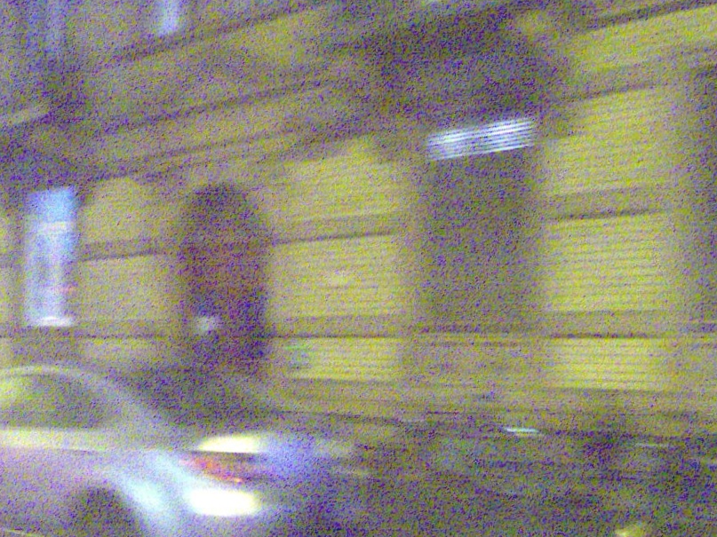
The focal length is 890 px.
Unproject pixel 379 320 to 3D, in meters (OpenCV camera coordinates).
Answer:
(0.20, 0.55, 9.65)

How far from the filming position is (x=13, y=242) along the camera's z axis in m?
12.8

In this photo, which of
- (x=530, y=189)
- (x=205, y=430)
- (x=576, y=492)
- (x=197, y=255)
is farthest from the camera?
(x=197, y=255)

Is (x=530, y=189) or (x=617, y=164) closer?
(x=617, y=164)

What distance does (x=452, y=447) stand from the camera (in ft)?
30.1

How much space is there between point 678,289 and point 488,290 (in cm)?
172

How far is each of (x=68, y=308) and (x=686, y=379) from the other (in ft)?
27.0

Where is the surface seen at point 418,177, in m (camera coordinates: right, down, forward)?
(0.57, -0.90, 9.60)

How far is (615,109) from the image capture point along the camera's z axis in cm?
866

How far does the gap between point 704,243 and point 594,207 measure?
91cm

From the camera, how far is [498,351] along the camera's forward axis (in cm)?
904

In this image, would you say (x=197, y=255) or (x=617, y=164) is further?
(x=197, y=255)

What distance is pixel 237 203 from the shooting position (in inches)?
437

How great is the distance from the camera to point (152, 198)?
11.3 meters

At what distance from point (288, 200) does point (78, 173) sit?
344 centimetres

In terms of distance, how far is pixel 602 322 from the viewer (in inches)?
336

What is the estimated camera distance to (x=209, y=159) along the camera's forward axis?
35.9ft

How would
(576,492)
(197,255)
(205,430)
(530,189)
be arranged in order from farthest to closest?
(197,255) > (530,189) > (576,492) > (205,430)

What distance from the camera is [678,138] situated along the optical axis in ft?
27.5

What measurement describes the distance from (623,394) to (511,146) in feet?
8.32

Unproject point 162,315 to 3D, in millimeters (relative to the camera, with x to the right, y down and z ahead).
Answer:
(-2526, 579, 11215)

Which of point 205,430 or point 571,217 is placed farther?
point 571,217

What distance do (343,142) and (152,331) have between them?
11.3 feet
